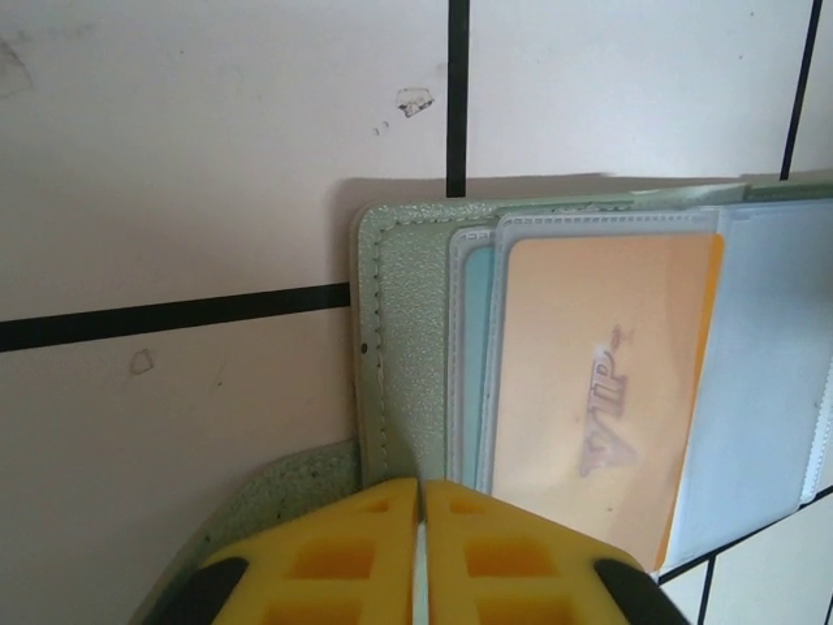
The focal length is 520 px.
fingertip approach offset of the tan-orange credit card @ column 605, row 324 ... 2.6 centimetres
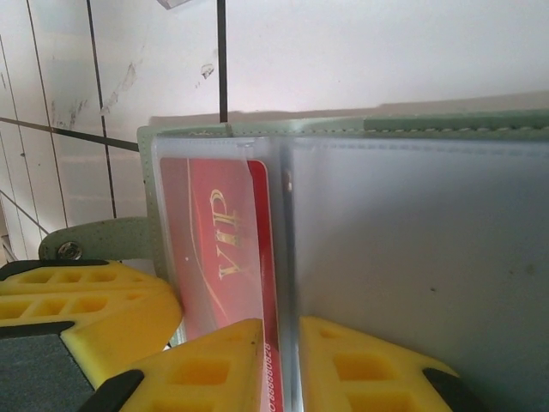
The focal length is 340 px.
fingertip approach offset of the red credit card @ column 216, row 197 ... 2.3 centimetres
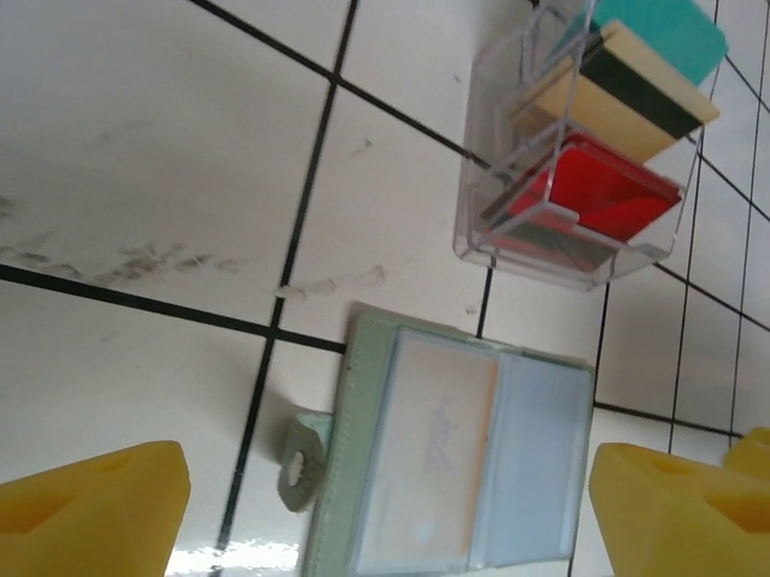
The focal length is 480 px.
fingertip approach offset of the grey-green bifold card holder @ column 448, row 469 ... 7.9 centimetres
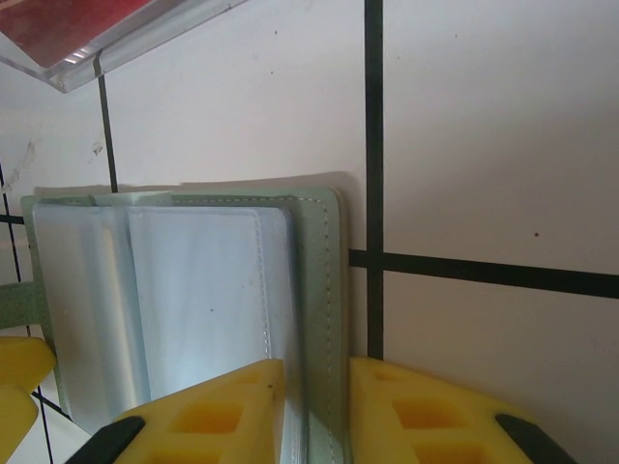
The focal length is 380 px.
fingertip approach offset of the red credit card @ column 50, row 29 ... 5.7 centimetres
